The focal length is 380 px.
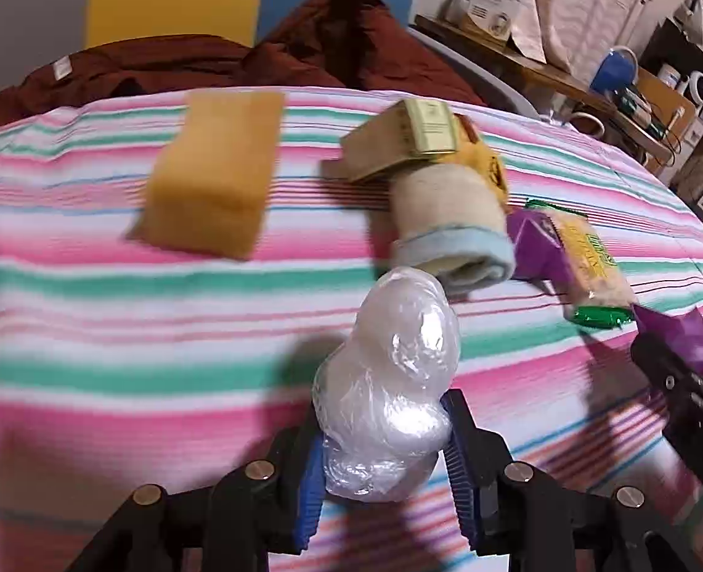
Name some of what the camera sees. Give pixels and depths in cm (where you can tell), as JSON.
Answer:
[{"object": "small green-labelled box", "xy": [408, 146], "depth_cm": 17.7}, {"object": "yellow sponge", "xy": [217, 180], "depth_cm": 14.0}, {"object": "crumpled clear plastic bag", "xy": [389, 387]}, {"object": "rolled cream towel", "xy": [451, 226], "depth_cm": 15.9}, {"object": "striped tablecloth", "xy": [81, 337], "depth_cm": 11.9}]

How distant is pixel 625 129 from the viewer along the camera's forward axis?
1213mm

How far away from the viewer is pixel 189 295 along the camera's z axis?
14.6cm

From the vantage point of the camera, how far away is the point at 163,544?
2.08 inches

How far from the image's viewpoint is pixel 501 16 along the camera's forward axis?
0.851m

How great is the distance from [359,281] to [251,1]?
0.768 m

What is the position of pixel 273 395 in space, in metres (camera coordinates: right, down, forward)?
(-0.028, 0.038, 0.126)

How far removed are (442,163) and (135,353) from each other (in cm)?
16.9

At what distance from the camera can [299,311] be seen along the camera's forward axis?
15.4 centimetres

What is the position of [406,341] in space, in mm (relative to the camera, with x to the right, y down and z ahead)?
(15, 15, 99)

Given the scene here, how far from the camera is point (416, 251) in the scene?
0.537 ft

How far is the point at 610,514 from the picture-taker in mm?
53

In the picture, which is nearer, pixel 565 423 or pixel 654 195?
pixel 565 423

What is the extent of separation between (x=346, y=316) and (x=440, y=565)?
10.4cm

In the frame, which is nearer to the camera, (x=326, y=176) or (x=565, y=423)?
(x=565, y=423)

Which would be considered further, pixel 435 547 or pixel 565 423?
pixel 565 423

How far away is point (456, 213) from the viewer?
0.536 ft

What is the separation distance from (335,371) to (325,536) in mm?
53
